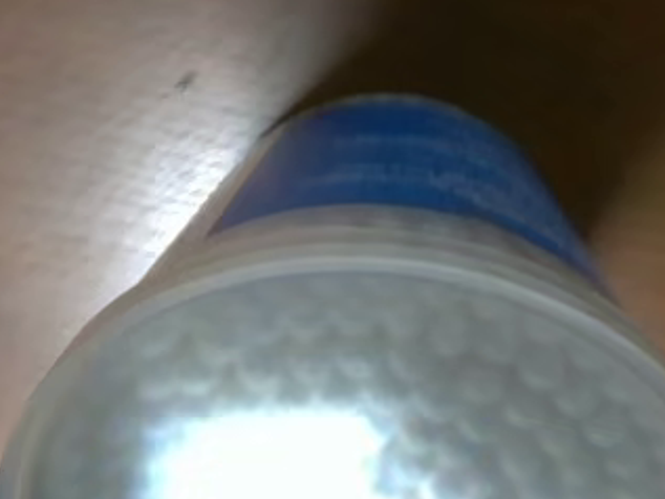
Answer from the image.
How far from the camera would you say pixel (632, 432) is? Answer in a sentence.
The estimated depth of pixel (632, 432) from the camera is 72 mm.

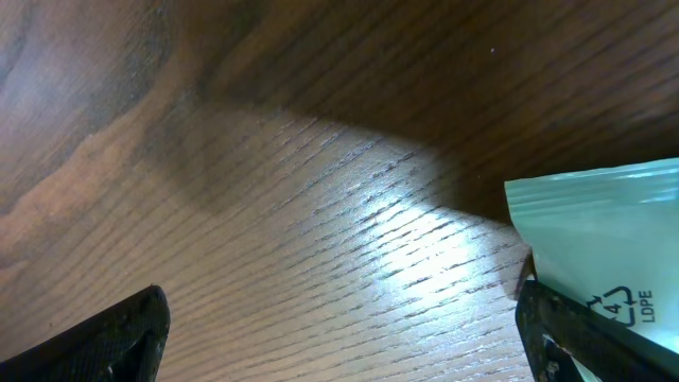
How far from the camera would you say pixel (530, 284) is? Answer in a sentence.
The estimated depth of pixel (530, 284) from the camera is 90 mm.

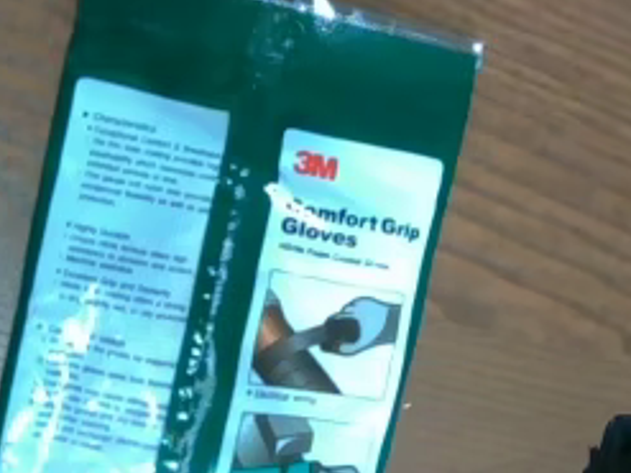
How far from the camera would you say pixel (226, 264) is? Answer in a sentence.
The estimated depth of pixel (226, 264) from the camera is 274 mm.

